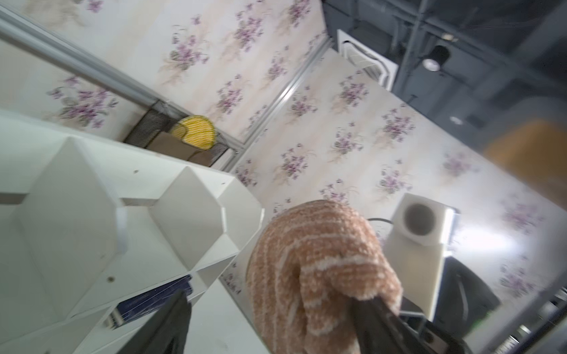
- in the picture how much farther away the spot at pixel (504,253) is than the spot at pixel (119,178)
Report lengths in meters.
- 0.415 metres
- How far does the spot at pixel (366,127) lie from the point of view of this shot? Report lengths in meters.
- 0.874 metres
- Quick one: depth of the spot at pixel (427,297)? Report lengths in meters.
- 0.170 metres
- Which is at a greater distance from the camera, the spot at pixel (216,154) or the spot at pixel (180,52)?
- the spot at pixel (216,154)
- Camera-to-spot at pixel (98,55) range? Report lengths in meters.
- 0.425 metres
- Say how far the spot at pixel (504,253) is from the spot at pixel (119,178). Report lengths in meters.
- 1.035 metres
